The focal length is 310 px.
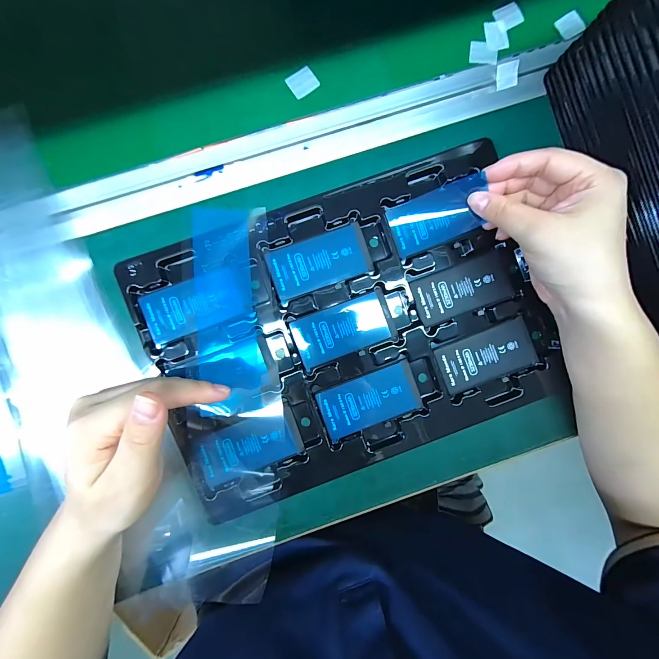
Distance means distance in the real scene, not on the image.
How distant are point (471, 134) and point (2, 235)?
0.403m

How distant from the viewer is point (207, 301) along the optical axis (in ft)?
0.839

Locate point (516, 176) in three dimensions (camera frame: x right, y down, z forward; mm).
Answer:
(137, -112, 225)

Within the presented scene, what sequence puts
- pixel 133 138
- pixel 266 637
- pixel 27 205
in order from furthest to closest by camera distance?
pixel 133 138 → pixel 27 205 → pixel 266 637

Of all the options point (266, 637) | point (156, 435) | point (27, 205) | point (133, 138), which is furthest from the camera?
point (133, 138)

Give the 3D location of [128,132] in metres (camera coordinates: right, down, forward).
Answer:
(-0.180, -0.177, 0.275)

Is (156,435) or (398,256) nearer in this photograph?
(156,435)

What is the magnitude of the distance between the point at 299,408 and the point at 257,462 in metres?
0.055

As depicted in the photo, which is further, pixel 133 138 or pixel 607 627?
pixel 133 138

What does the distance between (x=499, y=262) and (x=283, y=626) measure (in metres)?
0.316

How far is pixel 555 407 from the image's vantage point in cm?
26.9

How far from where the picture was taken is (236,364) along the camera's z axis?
0.256 metres

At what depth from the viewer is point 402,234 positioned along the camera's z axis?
264 mm

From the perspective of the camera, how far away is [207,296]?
255mm

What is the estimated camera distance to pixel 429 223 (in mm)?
265

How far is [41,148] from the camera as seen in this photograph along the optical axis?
25.6 centimetres

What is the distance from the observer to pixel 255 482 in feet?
0.843

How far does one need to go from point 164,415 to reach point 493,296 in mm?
263

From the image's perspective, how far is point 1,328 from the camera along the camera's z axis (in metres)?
0.252

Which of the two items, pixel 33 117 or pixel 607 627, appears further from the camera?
pixel 33 117

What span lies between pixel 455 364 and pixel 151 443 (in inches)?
9.09

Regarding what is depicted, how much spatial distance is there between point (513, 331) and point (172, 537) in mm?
342

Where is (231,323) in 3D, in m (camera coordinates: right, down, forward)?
(-0.083, -0.005, 0.258)
